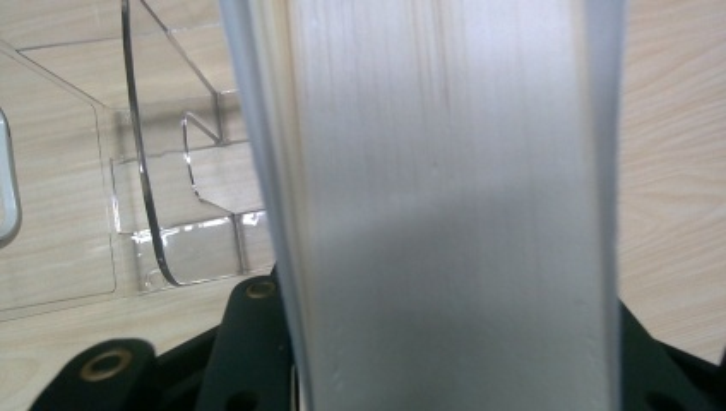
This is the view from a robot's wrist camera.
Depth estimate for the spot at pixel 639,48, please.
=> About 0.315 metres.
Estimate the camera's range to the spot at pixel 651,172.
=> About 0.303 metres.
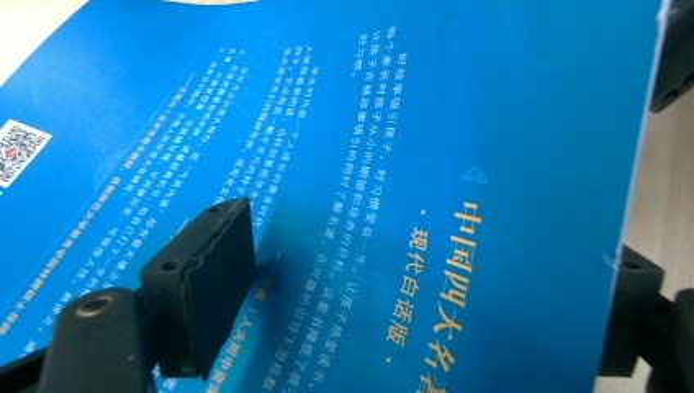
Depth estimate for the spot at pixel 169,207, please.
=> About 0.126 metres.
Estimate the camera's range to the spot at pixel 392,266.
=> About 0.090 metres.
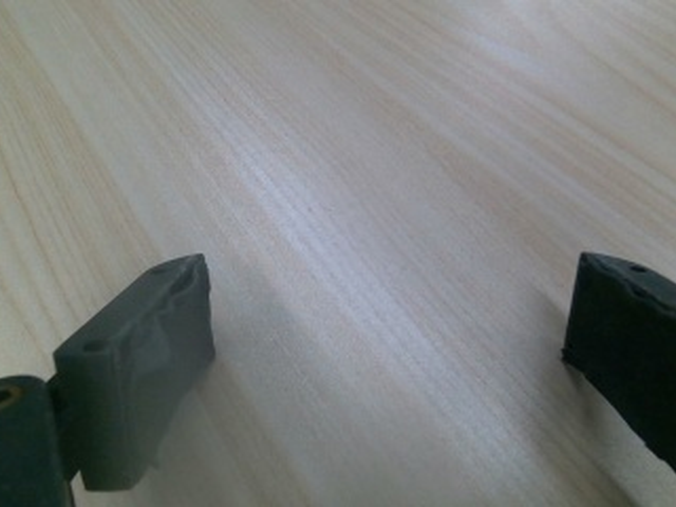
Depth estimate for the spot at pixel 34,212, please.
=> About 0.125 metres.
Estimate the camera's range to the spot at pixel 210,320.
=> About 0.098 metres.
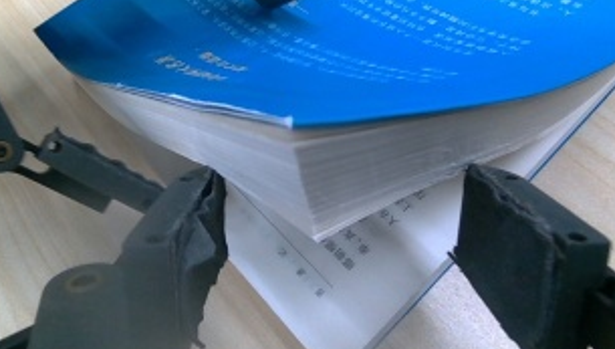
Depth estimate for the spot at pixel 37,230, please.
=> About 0.168 metres.
Estimate the camera's range to the spot at pixel 408,5.
=> About 0.150 metres.
